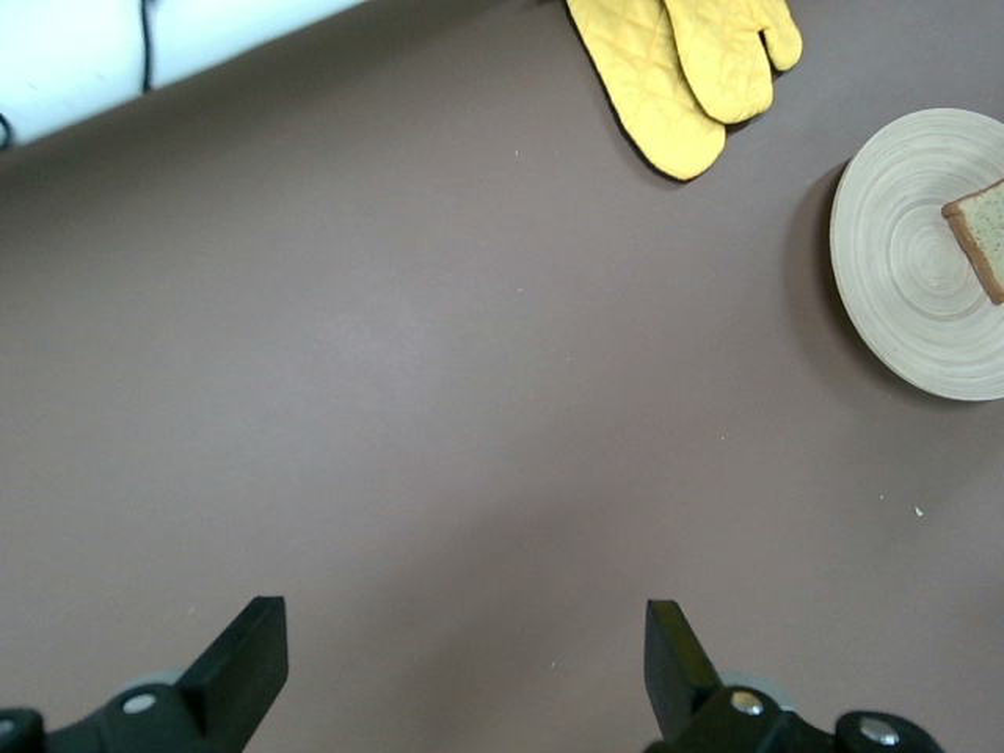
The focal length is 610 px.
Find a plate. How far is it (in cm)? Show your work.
Position in the image: (918, 305)
Edges: (916, 113), (916, 385)
Span in pixels = 385 - 113 = 272 px
Real span ≈ 27.5 cm
Depth = focal length * real span / span in pixels = 610 * 27.5 / 272 = 61.7 cm
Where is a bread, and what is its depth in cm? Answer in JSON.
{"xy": [974, 215], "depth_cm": 59.9}
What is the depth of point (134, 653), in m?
0.456
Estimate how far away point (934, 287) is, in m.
0.611
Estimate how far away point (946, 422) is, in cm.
62.2
